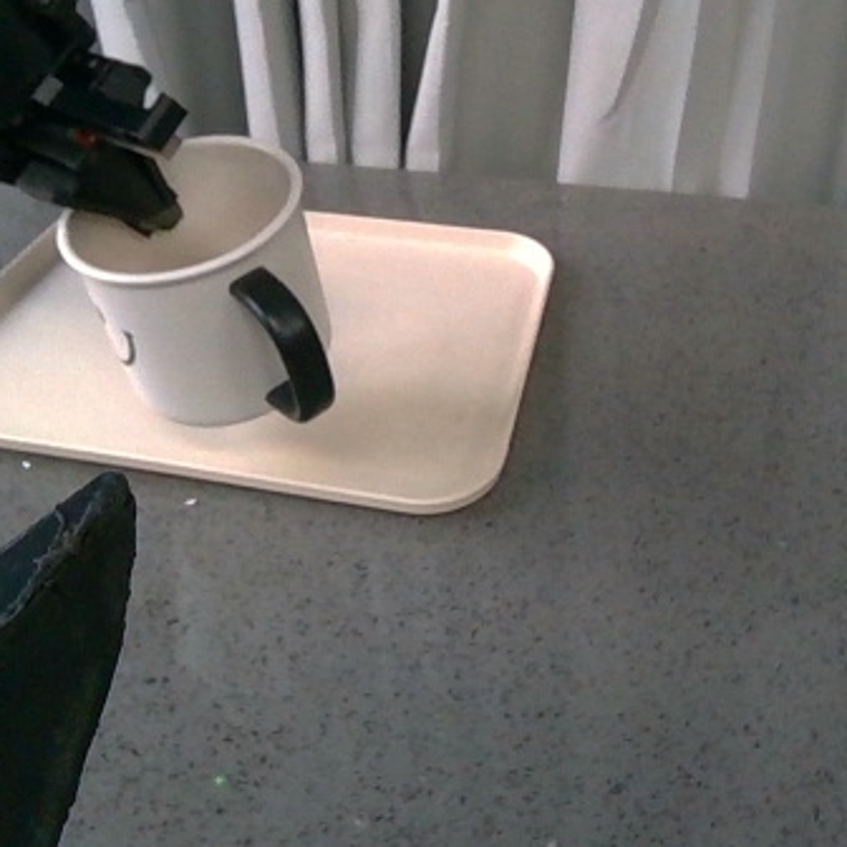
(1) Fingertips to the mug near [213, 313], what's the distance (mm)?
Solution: 303
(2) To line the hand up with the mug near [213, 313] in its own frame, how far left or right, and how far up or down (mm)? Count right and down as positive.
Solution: (-107, 133)
